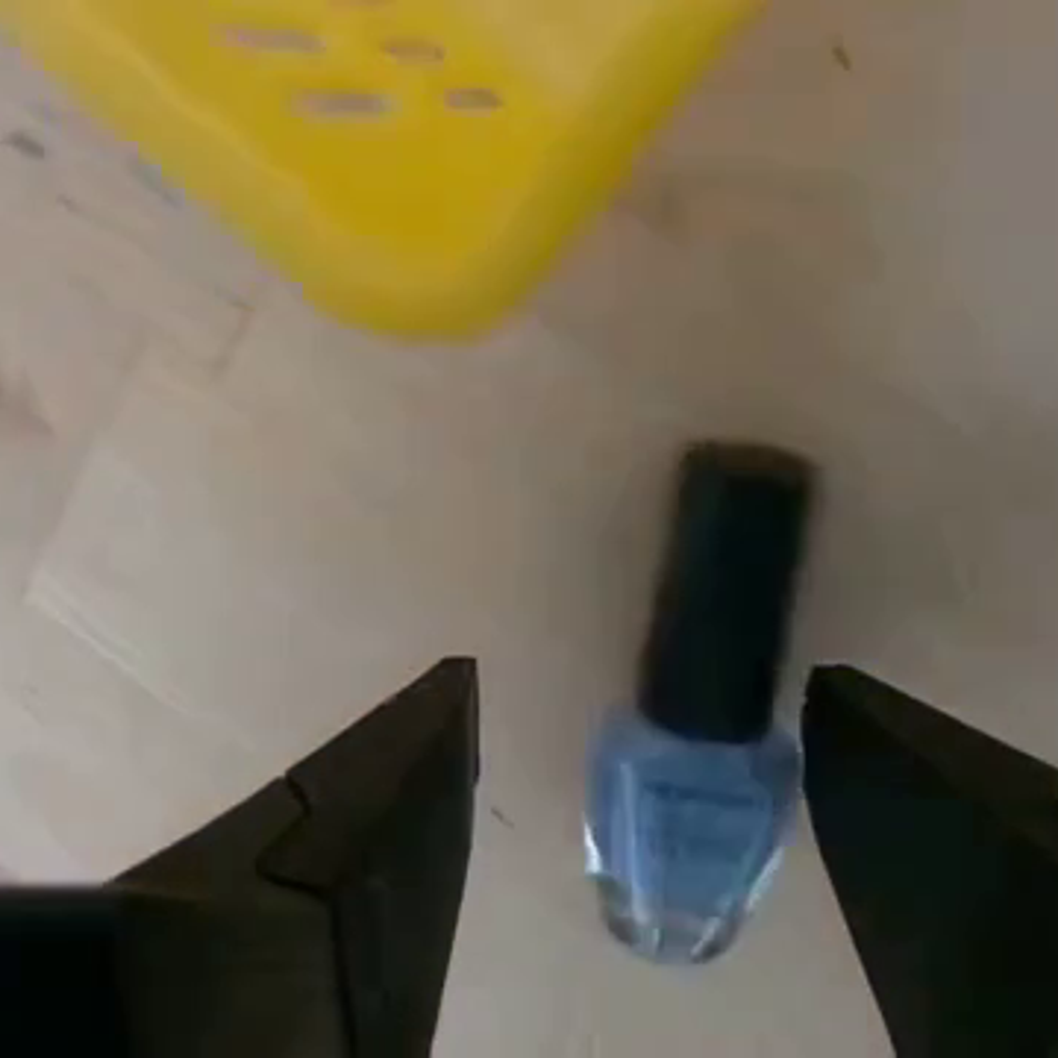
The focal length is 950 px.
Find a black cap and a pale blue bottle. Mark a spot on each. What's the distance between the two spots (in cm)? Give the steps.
Black cap: at (745, 498), depth ≈ 11.0 cm
Pale blue bottle: at (692, 806), depth ≈ 11.5 cm
Offset across the image ≈ 3.8 cm
Depth offset = 11.5 - 11.0 = 0.5 cm
Total distance = √(offset across the image² + depth offset²) = √(3.8² + 0.5²) = 3.8 cm
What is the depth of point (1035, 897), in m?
0.062
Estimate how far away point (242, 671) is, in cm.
13.9
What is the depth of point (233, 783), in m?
0.145
